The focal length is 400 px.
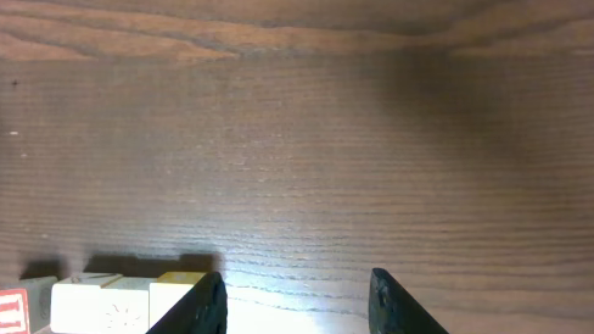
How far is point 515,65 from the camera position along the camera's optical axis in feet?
0.83

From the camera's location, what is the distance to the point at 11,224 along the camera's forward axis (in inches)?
10.67

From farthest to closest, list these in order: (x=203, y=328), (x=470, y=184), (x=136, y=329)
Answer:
1. (x=470, y=184)
2. (x=136, y=329)
3. (x=203, y=328)

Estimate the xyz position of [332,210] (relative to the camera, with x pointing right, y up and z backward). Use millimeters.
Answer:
(23, -28, -258)

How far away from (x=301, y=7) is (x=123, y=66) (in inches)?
5.06

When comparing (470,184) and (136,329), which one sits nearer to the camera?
(136,329)

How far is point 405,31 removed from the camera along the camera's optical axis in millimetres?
258

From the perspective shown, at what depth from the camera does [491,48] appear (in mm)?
255

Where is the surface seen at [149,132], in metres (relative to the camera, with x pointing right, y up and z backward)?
(-0.101, 0.024, -0.267)

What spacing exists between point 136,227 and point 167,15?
14.7cm

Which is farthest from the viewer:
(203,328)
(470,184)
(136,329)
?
(470,184)

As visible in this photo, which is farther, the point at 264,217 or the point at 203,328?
the point at 264,217

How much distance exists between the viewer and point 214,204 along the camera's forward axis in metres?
0.26

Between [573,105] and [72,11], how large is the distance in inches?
13.50

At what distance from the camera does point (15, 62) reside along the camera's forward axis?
27.4 cm

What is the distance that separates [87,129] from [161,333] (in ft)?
0.80

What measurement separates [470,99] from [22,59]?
0.31 meters

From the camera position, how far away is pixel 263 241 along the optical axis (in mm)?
260

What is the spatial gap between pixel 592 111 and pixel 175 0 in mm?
282

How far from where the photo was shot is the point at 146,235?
265 mm

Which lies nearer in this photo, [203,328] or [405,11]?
[203,328]

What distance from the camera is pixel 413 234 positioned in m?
0.26

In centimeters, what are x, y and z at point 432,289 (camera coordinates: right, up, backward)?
(8.6, -7.8, -25.3)
